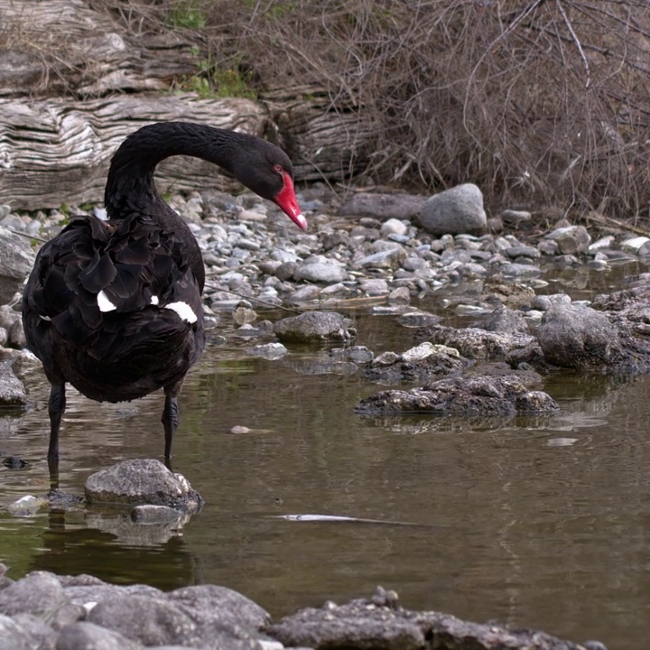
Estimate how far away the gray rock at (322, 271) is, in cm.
1917.2
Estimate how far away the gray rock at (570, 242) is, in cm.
2201.6
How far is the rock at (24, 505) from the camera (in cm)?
889.1
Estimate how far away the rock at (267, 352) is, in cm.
1480.5
